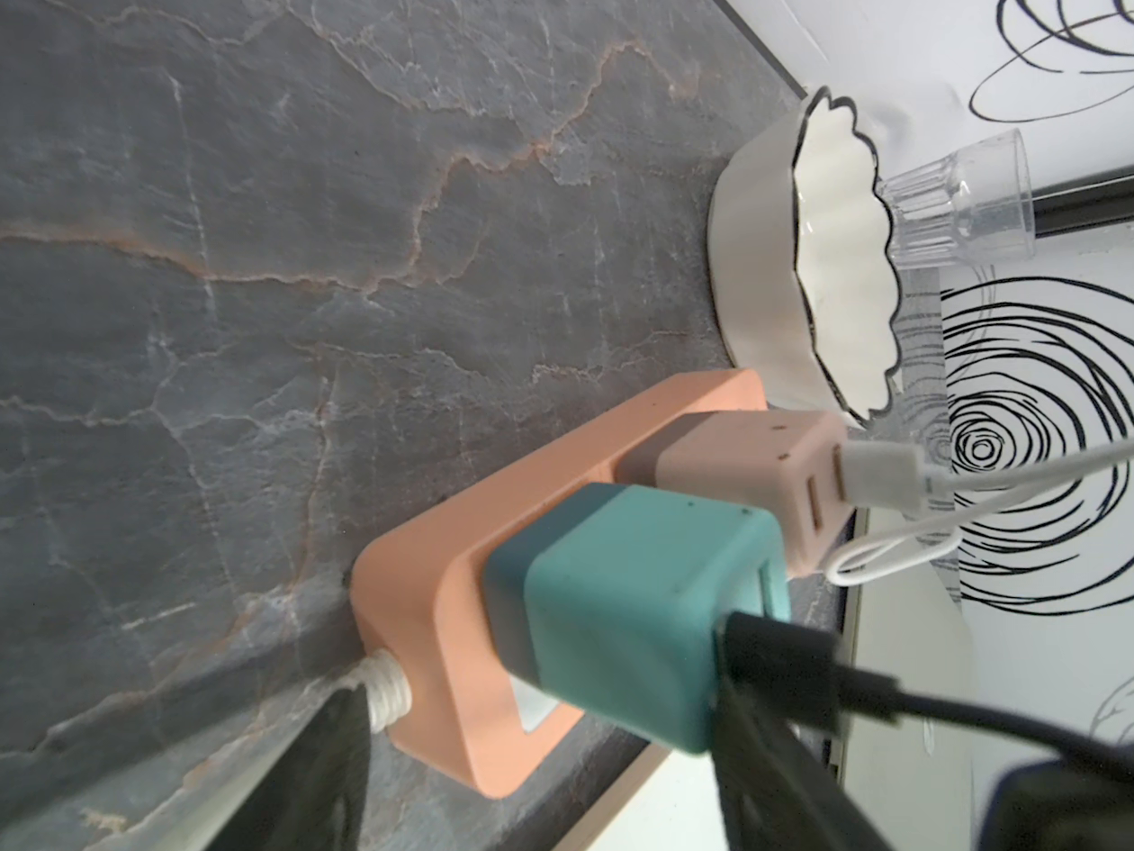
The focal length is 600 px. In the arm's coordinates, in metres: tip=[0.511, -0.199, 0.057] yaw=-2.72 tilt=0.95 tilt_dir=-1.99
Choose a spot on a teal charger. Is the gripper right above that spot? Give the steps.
Teal charger: at (621, 618)
Going straight down, the gripper lands at: (422, 662)
Gap right in the picture ≈ 0.009 m
Gap up in the picture ≈ 0.013 m
Picture right, in the arm's axes = (cos(yaw), sin(yaw)) = (cos(-2.72), sin(-2.72)) = (-0.912, -0.409)
Picture up, in the arm's axes = (-sin(yaw), cos(yaw)) = (0.409, -0.912)
Move = gap right × picture right + gap up × picture up = 0.009 × (-0.912, -0.409) + 0.013 × (0.409, -0.912) = (-0.003, -0.016) m
New position = tip + move = (0.511, -0.199) + (-0.003, -0.016) = (0.508, -0.215) m
Length of the move = √((-0.003)² + (-0.016)²) = 0.016 m
Lined up (within 0.02 m)? 0.016 < 0.02, so yes
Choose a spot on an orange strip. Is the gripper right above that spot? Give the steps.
Orange strip: at (416, 618)
Going straight down, the gripper lands at: (422, 662)
Gap right in the picture ≈ -0.001 m
Gap up in the picture ≈ 0.008 m
Picture right, in the arm's axes = (cos(yaw), sin(yaw)) = (cos(-2.72), sin(-2.72)) = (-0.912, -0.409)
Picture up, in the arm's axes = (-sin(yaw), cos(yaw)) = (0.409, -0.912)
Move = gap right × picture right + gap up × picture up = -0.001 × (-0.912, -0.409) + 0.008 × (0.409, -0.912) = (0.004, -0.007) m
New position = tip + move = (0.511, -0.199) + (0.004, -0.007) = (0.515, -0.206) m
Length of the move = √(0.004² + (-0.007)²) = 0.008 m
Lined up (within 0.02 m)? 0.008 < 0.02, so yes
